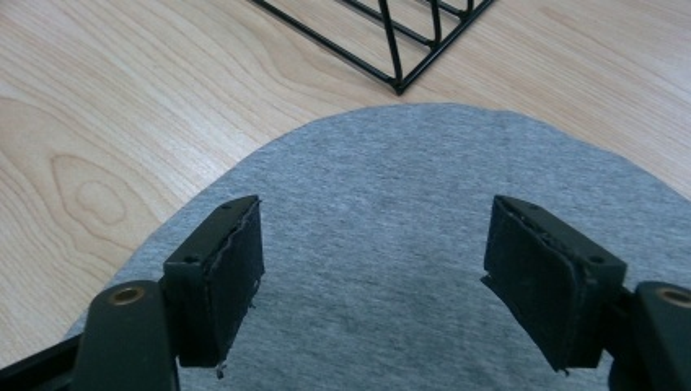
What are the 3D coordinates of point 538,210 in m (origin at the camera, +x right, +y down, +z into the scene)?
(0.047, 0.004, 0.086)

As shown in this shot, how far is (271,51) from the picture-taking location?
17.6 centimetres

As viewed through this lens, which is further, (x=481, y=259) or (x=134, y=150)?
(x=134, y=150)

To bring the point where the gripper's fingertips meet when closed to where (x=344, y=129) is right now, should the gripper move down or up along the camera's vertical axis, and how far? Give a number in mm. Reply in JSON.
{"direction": "up", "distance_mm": 34}

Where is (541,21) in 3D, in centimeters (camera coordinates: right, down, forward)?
(10.8, -9.5, 19.2)

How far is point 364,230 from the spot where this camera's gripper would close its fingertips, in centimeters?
1.8

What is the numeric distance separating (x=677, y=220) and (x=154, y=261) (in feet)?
0.620

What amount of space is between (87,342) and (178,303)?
1.5 cm

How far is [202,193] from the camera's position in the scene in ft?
0.425

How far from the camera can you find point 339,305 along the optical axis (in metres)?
0.118

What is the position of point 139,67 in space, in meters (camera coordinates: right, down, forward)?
(-0.099, -0.061, 0.169)

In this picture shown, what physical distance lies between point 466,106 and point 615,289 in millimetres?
107

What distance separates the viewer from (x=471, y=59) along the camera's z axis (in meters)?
0.178

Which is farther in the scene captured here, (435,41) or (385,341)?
(435,41)

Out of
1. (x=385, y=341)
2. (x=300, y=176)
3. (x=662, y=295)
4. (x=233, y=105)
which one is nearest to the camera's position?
(x=662, y=295)

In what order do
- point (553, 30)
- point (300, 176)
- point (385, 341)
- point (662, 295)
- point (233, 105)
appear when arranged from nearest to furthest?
1. point (662, 295)
2. point (385, 341)
3. point (300, 176)
4. point (233, 105)
5. point (553, 30)

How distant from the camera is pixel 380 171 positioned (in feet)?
0.461

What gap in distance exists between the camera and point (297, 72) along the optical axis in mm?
170

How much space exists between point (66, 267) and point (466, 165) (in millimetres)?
155

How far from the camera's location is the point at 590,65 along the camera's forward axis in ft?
0.586

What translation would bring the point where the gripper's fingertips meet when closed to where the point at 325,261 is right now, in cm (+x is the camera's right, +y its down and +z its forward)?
(-1.6, 1.6, 1.1)

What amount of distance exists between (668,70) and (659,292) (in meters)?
0.180

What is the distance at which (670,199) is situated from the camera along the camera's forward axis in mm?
136

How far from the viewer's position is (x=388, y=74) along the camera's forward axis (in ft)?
0.563

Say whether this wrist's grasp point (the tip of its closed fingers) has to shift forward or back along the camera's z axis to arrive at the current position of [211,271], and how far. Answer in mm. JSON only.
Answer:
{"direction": "back", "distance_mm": 47}

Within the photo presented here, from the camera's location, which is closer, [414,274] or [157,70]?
[414,274]
